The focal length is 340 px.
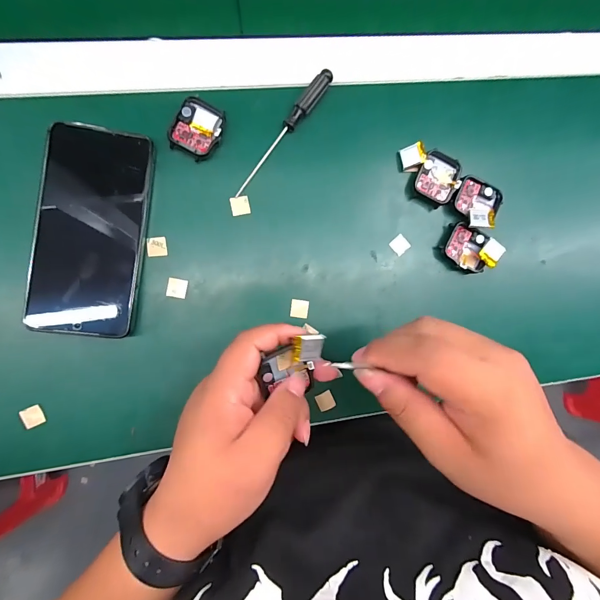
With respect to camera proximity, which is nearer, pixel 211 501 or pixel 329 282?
pixel 211 501

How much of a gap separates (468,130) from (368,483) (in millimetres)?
344

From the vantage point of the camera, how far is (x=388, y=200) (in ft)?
1.04

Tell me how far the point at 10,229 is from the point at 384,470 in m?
0.37

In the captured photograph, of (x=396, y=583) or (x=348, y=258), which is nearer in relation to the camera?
(x=396, y=583)

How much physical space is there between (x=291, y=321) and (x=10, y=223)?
0.25 m

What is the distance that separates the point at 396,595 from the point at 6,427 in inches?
12.13

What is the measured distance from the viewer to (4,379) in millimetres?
271

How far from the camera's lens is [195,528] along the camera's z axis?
0.19m

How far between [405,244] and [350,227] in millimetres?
54

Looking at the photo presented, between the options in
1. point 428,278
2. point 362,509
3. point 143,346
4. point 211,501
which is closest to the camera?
point 211,501

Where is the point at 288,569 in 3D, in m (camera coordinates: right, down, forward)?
(-0.007, 0.174, 0.221)

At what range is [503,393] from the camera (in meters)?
0.17

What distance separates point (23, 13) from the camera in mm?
505

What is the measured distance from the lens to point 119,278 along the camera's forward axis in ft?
0.90

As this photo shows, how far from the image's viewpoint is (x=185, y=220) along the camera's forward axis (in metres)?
0.29

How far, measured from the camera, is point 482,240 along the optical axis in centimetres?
31.5

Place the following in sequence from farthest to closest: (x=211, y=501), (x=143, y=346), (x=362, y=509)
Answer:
(x=143, y=346), (x=362, y=509), (x=211, y=501)

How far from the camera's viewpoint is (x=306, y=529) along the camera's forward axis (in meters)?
0.25

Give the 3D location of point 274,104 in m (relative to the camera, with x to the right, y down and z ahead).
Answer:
(-0.022, -0.170, 0.297)

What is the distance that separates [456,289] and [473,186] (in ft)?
0.31

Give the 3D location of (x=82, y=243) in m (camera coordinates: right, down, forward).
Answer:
(-0.171, -0.044, 0.270)

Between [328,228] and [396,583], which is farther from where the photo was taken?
[328,228]
